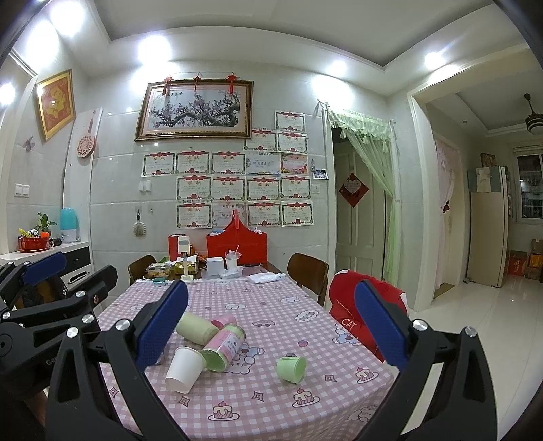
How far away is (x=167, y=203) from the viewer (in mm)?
1472

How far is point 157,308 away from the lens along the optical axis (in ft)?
0.271

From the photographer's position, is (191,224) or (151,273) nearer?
(151,273)

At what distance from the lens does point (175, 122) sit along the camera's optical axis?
144.8 centimetres

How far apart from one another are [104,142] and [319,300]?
2.046 meters

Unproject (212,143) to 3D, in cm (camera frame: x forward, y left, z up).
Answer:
(154.8, 46.1, 62.4)

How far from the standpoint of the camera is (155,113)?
4.579 feet

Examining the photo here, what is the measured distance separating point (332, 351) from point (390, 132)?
7.964 feet

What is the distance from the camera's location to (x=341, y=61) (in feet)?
5.049

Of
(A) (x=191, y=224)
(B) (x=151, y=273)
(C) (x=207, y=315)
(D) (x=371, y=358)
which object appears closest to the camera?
(D) (x=371, y=358)

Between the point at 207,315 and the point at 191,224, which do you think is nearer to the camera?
the point at 207,315

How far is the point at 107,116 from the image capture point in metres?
1.277

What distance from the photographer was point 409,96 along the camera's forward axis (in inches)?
66.31

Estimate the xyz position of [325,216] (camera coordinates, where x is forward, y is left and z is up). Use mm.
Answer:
(1812, -481, 46)

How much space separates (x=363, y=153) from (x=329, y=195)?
0.603 metres

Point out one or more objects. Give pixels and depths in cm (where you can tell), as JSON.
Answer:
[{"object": "red-covered seat", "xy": [353, 305]}, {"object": "small green cup", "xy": [291, 369], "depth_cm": 33.6}]

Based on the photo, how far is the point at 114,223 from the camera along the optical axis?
135.6 centimetres

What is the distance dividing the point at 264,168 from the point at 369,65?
1578 millimetres
